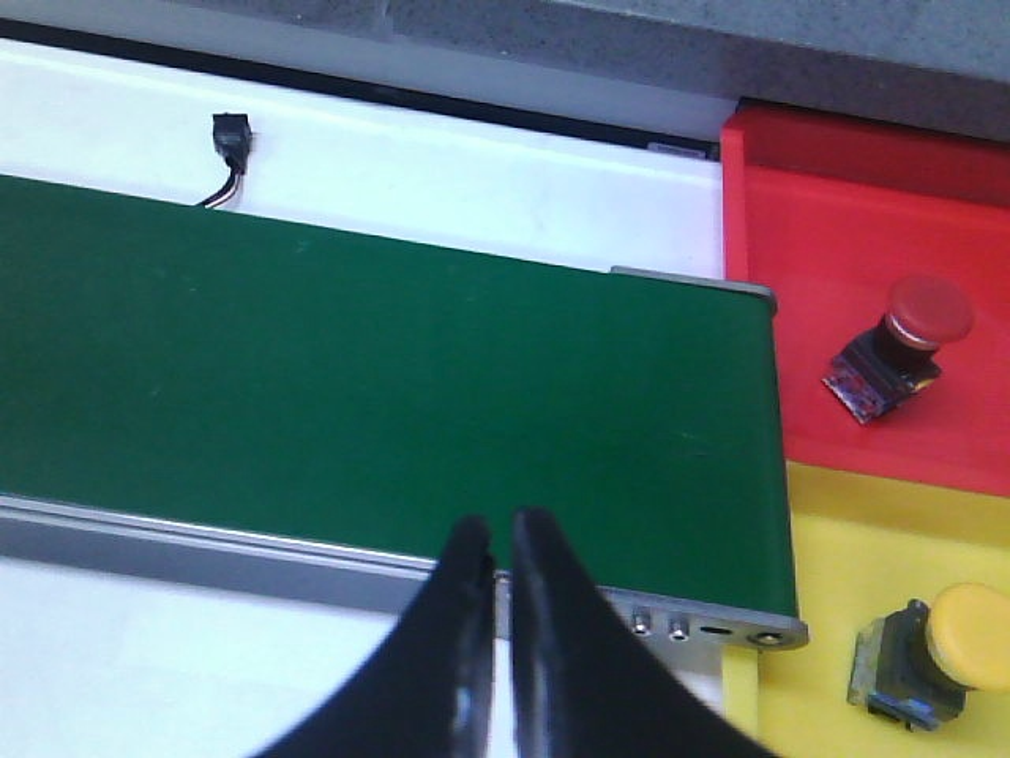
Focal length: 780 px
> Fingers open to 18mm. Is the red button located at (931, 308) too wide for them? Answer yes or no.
Yes
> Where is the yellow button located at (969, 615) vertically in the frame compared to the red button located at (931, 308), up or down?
Down
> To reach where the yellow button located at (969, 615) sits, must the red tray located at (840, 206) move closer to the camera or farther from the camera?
Closer
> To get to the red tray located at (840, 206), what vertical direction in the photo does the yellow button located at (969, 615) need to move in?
Up
